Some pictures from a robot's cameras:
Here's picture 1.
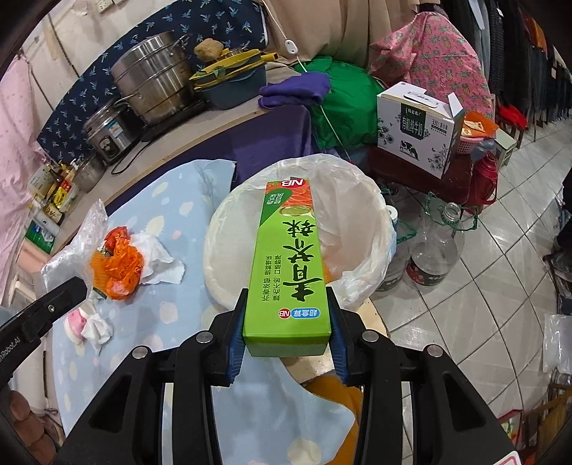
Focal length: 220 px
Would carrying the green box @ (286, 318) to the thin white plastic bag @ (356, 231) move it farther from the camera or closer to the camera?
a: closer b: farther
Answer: b
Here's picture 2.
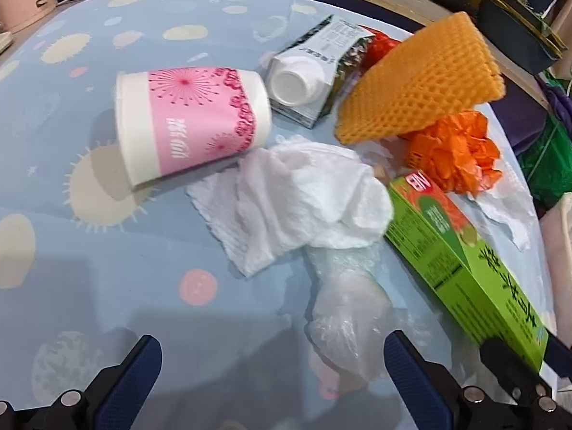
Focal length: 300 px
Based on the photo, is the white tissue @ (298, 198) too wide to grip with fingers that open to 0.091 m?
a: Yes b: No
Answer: b
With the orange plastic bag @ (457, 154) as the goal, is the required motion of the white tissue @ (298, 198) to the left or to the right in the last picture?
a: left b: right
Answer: b
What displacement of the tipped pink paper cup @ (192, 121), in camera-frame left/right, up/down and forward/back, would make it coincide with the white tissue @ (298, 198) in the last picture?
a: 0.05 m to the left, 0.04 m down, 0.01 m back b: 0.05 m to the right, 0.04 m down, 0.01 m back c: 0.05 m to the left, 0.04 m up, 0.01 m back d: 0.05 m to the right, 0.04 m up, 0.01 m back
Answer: b
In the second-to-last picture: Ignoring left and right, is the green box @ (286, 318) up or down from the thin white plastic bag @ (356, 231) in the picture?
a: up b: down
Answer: b
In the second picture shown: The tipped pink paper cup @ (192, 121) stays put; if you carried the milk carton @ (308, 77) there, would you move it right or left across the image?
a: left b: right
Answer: a
